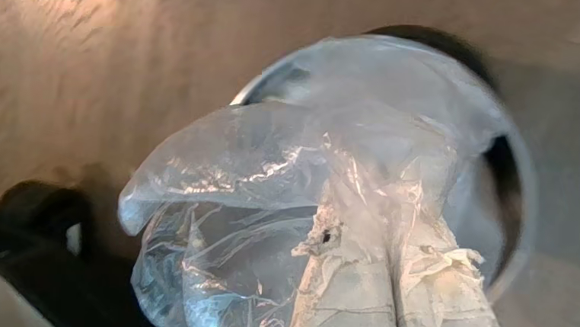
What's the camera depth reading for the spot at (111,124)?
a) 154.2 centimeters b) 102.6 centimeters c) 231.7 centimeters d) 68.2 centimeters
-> d
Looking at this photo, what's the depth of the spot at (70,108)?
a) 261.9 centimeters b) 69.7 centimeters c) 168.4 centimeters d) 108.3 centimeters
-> b
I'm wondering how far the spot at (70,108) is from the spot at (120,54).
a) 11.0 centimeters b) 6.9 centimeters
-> a
